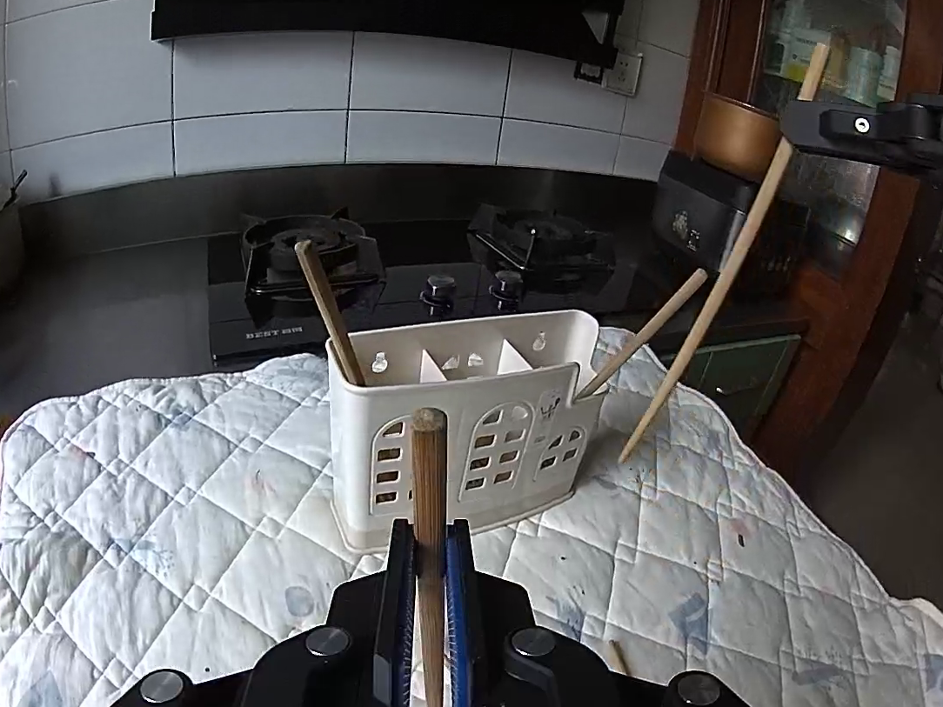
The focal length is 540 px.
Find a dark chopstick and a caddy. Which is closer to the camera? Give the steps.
Dark chopstick: at (428, 482), depth ~ 11.6 cm
Caddy: at (463, 430), depth ~ 32.7 cm
Comparison: 11.6 < 32.7
Closer to the camera: dark chopstick
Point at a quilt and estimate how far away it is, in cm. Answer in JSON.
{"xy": [167, 499], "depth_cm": 38.8}
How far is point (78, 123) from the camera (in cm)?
71.3
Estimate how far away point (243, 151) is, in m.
0.881
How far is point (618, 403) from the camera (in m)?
0.552
